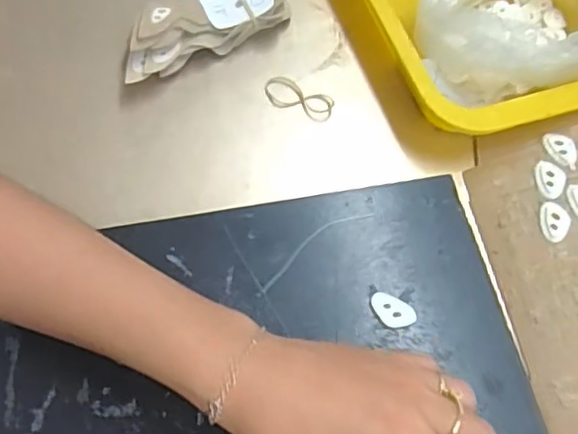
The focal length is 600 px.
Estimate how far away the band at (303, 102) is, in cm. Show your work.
Edges: (264, 87), (332, 111)
Physical span: about 5.3 cm
Span in the image = sqrt((332 - 264)^2 + (111 - 87)^2) = 72 px
Depth = focal length * physical span / span in the image = 600 * 5.3 / 72 = 44.2 cm
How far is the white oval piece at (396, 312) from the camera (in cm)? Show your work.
Edges: (370, 296), (415, 322)
Physical span: about 3.0 cm
Span in the image = sqrt((415 - 370)^2 + (322 - 296)^2) = 52 px
Depth = focal length * physical span / span in the image = 600 * 3.0 / 52 = 34.6 cm
